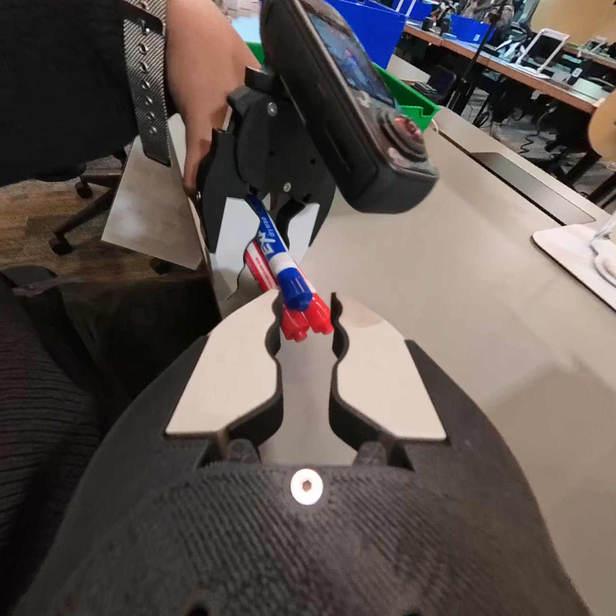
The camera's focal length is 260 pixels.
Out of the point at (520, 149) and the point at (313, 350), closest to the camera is the point at (313, 350).
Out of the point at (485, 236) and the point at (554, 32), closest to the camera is the point at (485, 236).
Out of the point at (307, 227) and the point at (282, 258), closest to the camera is the point at (282, 258).
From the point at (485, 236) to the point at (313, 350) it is three hundred thirty-seven millimetres.
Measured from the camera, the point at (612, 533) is one hundred eighty-four millimetres away.
